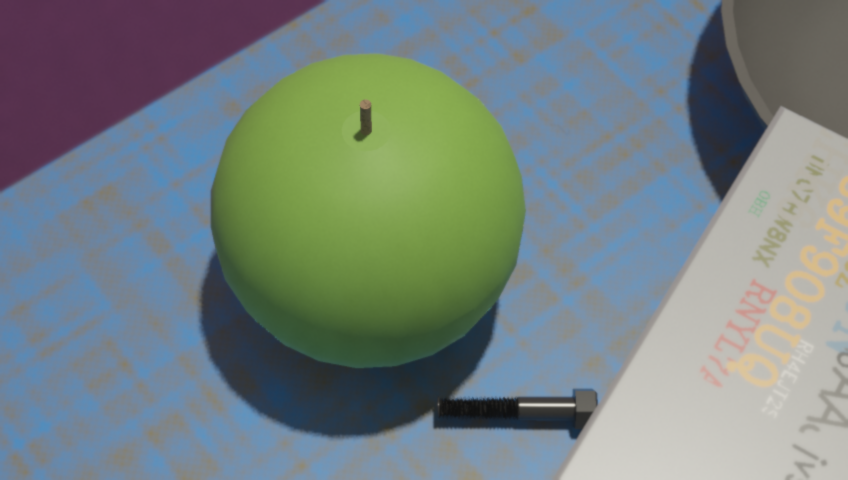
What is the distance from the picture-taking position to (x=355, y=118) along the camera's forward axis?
0.33 m

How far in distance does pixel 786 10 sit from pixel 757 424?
0.873ft

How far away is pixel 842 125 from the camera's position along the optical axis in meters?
0.41

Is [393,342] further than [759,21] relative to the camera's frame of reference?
No

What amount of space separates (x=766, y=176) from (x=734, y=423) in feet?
0.12

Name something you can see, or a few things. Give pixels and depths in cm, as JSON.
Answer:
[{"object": "bolt", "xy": [524, 407], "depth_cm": 36.1}]

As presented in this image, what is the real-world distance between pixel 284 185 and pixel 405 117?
1.21 inches

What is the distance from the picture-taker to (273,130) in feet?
1.09

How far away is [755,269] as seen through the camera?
0.18m

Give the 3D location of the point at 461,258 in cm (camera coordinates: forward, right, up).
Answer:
(32.8, 0.8, -0.4)

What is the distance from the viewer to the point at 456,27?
0.43m

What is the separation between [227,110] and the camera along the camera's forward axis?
411 millimetres

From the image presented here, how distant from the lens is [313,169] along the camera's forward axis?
323 millimetres

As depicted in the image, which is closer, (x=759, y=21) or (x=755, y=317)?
(x=755, y=317)

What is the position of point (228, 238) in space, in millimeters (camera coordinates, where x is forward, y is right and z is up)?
(336, -44, 0)

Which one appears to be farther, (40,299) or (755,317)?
(40,299)

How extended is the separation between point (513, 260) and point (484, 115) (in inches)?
1.36

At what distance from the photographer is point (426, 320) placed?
332mm
